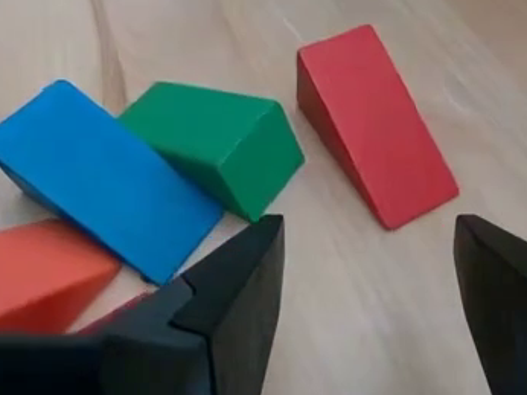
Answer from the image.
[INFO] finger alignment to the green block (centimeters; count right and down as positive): [-4.2, -0.6]
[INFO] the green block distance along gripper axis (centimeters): 3.9
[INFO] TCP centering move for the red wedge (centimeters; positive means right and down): [0.5, -0.7]
